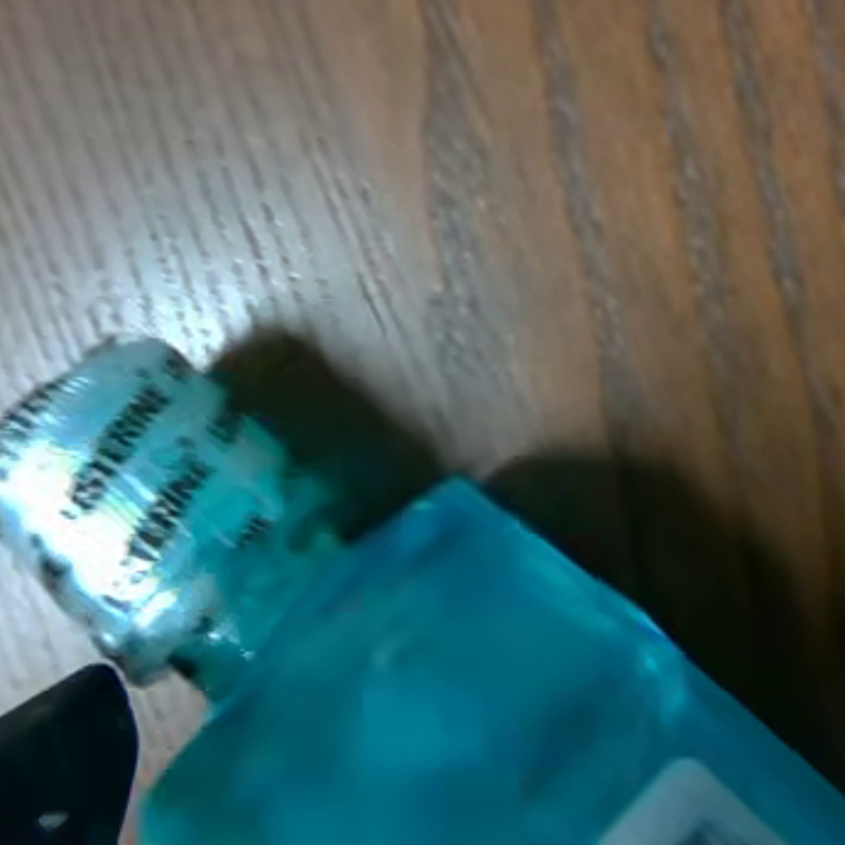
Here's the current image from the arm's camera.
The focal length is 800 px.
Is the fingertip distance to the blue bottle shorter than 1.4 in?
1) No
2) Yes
2) Yes
